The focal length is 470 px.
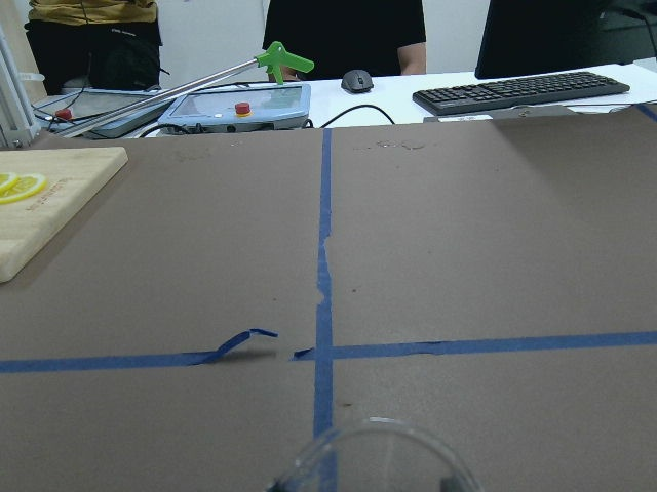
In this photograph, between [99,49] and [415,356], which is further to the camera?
[99,49]

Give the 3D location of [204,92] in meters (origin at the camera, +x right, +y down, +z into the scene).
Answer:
(-0.282, -0.342, 1.070)

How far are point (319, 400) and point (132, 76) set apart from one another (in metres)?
1.400

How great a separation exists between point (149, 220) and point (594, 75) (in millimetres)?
1084

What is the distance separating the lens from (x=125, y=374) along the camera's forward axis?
27.3 centimetres

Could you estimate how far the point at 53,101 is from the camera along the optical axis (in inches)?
42.81

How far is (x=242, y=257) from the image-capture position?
37.0cm

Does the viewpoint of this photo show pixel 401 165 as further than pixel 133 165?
No

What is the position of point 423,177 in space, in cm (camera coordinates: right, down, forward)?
(9.4, -6.7, 47.7)

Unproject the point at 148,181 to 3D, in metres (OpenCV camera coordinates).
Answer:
(-0.192, -0.066, 0.502)

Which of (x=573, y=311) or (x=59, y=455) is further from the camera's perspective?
(x=573, y=311)

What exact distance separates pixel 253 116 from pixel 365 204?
0.549 m

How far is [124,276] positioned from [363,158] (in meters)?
0.284

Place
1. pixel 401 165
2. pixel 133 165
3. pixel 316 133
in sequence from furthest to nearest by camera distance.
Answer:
pixel 316 133 > pixel 133 165 > pixel 401 165

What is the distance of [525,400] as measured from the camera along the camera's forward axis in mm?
244

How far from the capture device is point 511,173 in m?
0.473

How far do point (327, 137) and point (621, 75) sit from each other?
94.0cm

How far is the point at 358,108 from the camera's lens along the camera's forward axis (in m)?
1.020

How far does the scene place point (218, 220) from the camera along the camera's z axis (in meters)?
0.422

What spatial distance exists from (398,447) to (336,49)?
55.71 inches

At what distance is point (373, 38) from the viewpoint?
56.58 inches

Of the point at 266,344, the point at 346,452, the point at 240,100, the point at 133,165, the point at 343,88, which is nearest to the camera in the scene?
the point at 346,452

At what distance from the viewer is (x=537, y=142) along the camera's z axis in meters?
0.540
